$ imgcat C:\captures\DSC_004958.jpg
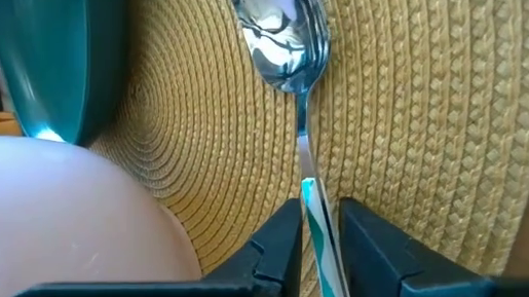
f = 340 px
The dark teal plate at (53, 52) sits 25.3 cm from the gripper's fingertips.
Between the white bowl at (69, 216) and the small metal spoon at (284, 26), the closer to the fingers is the small metal spoon.
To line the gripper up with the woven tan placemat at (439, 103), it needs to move 2.6 cm to the right.
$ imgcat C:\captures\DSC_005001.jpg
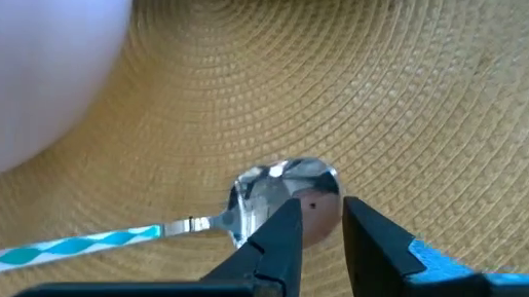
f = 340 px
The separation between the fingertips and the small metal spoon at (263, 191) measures 3.8 cm.
